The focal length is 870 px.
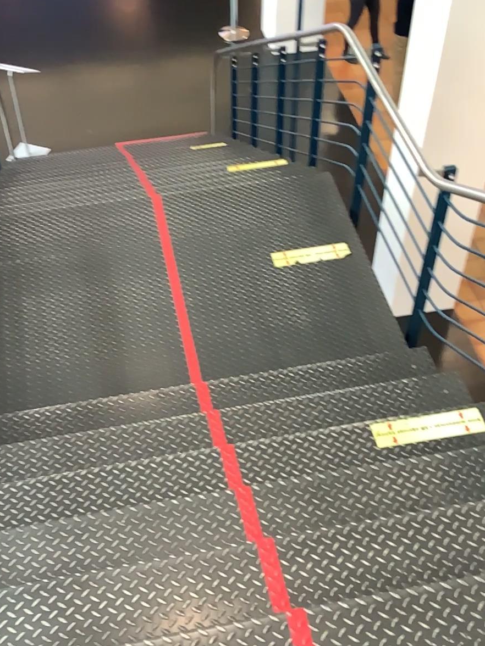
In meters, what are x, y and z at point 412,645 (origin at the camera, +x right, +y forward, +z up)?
(0.40, 2.05, -0.75)

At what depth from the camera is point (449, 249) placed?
3.99m

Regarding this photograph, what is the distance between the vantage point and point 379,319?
4199 millimetres

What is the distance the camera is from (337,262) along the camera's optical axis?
4498 millimetres

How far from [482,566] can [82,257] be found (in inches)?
112

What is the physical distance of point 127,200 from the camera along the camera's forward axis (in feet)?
16.3

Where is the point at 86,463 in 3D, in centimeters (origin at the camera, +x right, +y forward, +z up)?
(-57, 318, -52)

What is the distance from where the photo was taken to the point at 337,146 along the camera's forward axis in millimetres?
4989

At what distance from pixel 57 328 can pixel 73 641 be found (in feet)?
7.25

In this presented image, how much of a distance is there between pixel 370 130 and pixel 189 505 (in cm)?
237

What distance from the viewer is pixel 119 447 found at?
10.7 ft

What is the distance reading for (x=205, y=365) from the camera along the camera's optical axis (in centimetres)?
400

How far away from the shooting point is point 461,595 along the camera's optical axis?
220 centimetres

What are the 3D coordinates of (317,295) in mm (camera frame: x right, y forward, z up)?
(372, 4355, 139)

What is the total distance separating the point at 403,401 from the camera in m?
3.44

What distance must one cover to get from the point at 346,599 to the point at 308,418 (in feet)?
3.93
